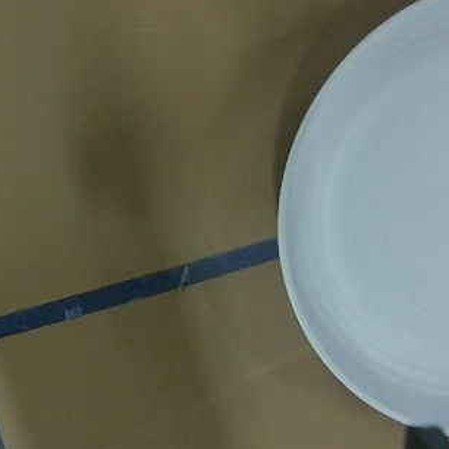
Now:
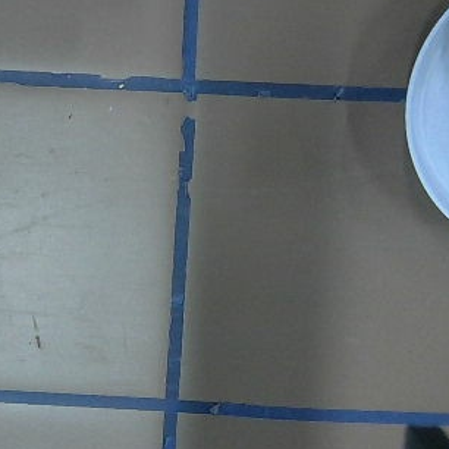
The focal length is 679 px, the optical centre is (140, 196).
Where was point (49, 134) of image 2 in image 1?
out of view
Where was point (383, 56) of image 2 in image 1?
[230, 202]
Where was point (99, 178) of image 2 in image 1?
out of view
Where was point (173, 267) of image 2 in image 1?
out of view
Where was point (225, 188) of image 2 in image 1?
out of view
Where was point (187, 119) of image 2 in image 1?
out of view
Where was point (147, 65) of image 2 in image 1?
out of view
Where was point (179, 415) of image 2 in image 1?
out of view
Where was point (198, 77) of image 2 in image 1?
out of view
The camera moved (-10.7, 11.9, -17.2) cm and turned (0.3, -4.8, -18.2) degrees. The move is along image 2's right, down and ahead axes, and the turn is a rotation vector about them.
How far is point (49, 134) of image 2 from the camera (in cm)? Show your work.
In image 1: out of view, so can't triangulate
Estimated depth: about 48.6 cm
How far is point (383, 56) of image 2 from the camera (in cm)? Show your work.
In image 1: (230, 202)
Lens distortion: small
With the camera's turn undone = (230, 202) rotated by (-0.3, 4.8, 18.2) degrees = (281, 243)
Parallax in y = 243 - 56 = 187 px
Pixels from centre = 243 - 196 = 47 px
Depth = (focal length * move down - pixels from centre * move ahead) / parallax = (679 * 11.9 - 47 * (-17.2)) / 187 = (8080.1 - (-808.4)) / 187 = 8888.5 / 187 = 47.5 cm
